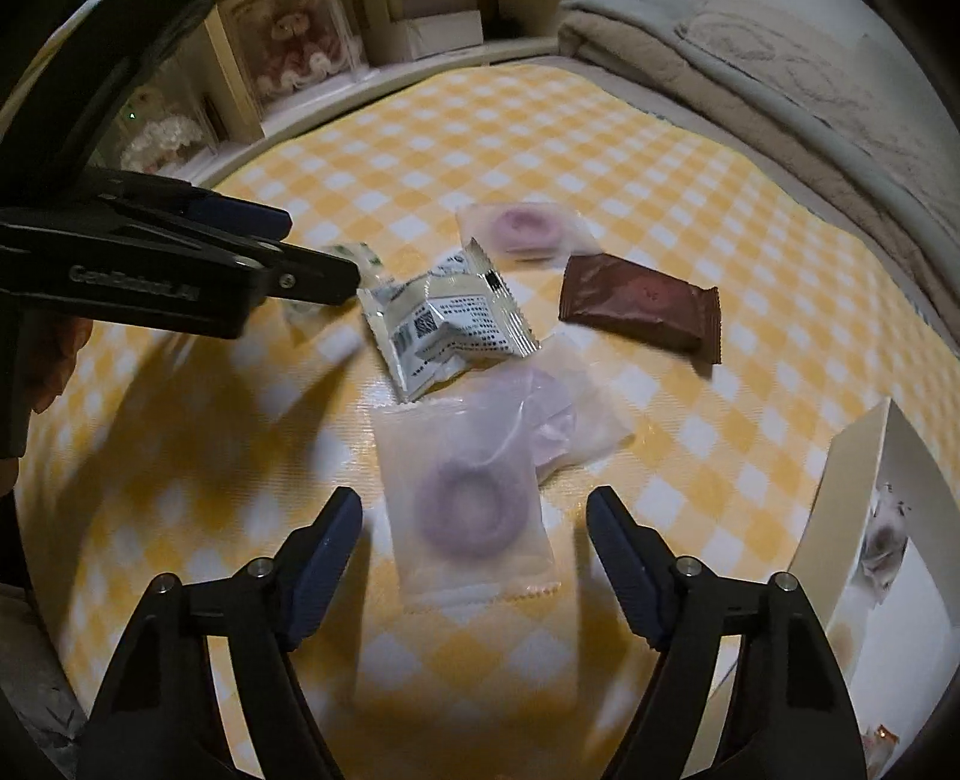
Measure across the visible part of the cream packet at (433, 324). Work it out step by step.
True size ≈ 6.2 cm
Edge pixels: (378, 347), (510, 293)
Size in pixels = sqrt((510 - 378)^2 + (347 - 293)^2) = 143 px
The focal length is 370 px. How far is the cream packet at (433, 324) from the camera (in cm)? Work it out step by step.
Depth = focal length * true size / size in pixels = 370 * 6.2 / 143 = 16.0 cm
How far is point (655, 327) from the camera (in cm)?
16.2
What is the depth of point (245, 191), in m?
0.22
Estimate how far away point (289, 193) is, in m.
0.22
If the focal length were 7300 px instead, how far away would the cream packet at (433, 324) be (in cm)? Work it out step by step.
Depth = focal length * true size / size in pixels = 7300 * 6.2 / 143 = 316.5 cm
